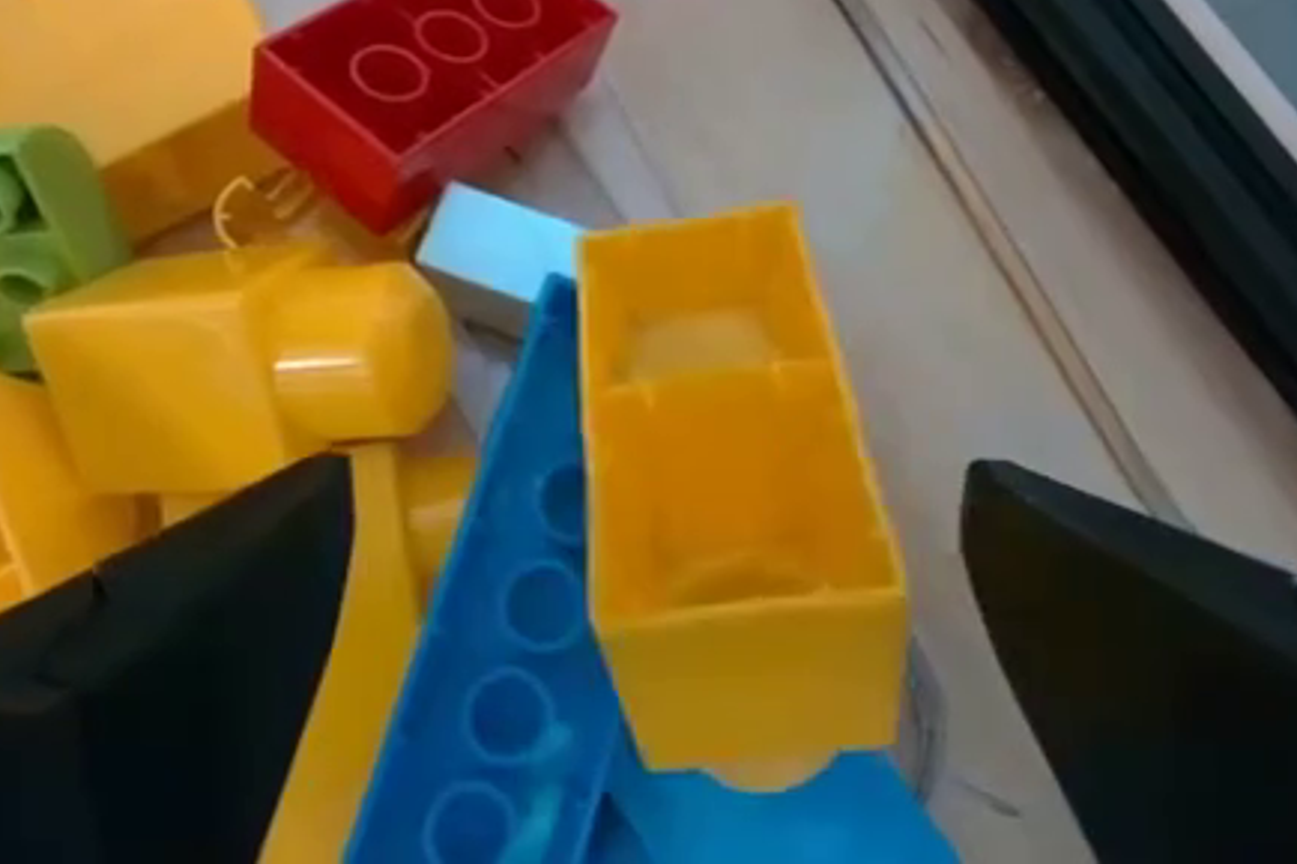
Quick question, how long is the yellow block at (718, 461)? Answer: About 0.070 m, I think.
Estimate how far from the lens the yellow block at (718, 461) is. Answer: Somewhere near 0.122 m.
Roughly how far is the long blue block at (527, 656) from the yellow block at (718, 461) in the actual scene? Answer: It comes to 0.042 m.
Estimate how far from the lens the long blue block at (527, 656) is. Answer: Around 0.139 m.
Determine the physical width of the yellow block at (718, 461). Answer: About 0.032 m, judging by the image.
